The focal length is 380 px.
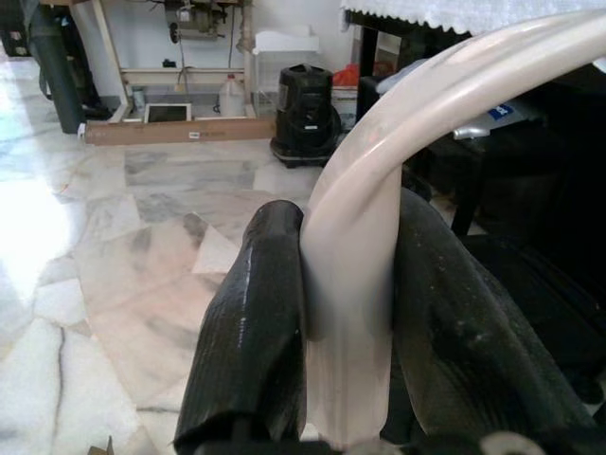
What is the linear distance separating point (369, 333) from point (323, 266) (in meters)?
0.02

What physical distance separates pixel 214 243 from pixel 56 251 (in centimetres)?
46.5

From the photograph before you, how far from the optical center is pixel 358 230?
2.57 inches

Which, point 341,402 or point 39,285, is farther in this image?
point 39,285

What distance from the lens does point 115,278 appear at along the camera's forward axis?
1.06 m

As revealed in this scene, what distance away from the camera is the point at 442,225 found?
74mm

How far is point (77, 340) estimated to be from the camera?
884 mm

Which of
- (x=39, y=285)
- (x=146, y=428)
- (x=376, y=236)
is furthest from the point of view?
(x=39, y=285)

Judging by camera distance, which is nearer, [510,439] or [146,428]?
[510,439]

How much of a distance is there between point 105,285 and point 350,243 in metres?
1.12

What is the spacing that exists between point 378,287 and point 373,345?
1.6 cm

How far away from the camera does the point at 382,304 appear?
7.5cm

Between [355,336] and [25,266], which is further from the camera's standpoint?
[25,266]

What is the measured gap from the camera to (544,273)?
836mm

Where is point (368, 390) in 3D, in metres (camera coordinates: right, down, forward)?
(0.015, 0.039, 0.089)

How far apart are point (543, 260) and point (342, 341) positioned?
3.113 feet

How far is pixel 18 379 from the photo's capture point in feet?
2.64

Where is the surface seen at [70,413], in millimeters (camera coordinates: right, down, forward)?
(-455, 377, 749)

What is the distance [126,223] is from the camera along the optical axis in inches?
50.30

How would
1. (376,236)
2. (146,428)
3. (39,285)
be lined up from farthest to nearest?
1. (39,285)
2. (146,428)
3. (376,236)

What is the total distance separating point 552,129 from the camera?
0.89 metres

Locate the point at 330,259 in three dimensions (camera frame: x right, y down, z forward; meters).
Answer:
(0.005, 0.007, 0.069)

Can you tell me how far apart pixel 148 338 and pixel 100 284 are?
25.3 cm
